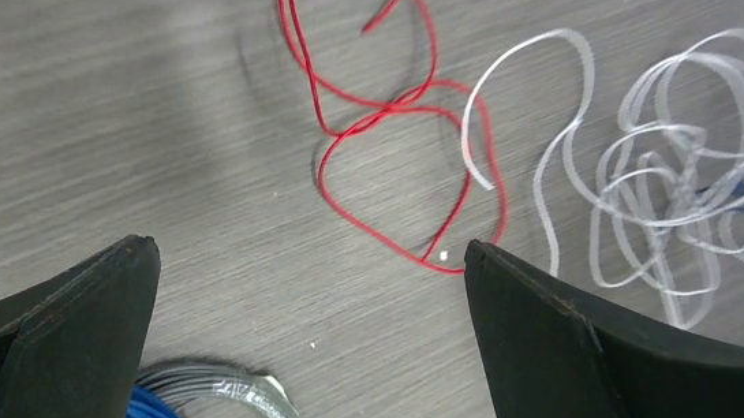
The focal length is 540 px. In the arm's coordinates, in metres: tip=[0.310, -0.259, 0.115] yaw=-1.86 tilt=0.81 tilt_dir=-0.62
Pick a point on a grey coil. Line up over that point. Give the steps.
Grey coil: pixel (178, 383)
Going straight down, the gripper lands at: (244, 201)
Error right in the image: about -0.032 m
Error up in the image: about -0.076 m
Image right, in the arm's axes = (cos(yaw), sin(yaw)) = (cos(-1.86), sin(-1.86)) = (-0.285, -0.958)
Image up, in the arm's axes = (-sin(yaw), cos(yaw)) = (0.958, -0.285)
Move = error right * image right + error up * image up = -0.032 * (-0.285, -0.958) + (-0.076) * (0.958, -0.285) = (-0.064, 0.052) m
New position = tip + move = (0.310, -0.259) + (-0.064, 0.052) = (0.246, -0.207) m
Length of the move = sqrt((-0.064)^2 + 0.052^2) = 0.082 m
Lined up before moving (within 0.02 m)? 0.082 >= 0.02, so no
